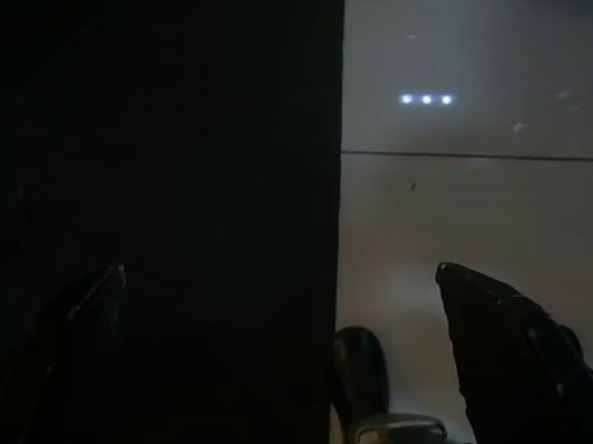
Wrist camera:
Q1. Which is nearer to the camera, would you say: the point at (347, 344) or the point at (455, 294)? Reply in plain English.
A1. The point at (455, 294), I think.

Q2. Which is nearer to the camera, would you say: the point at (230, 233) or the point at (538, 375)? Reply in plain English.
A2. The point at (538, 375), I think.

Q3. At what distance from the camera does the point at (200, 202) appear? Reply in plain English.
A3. 60.8 cm, roughly.

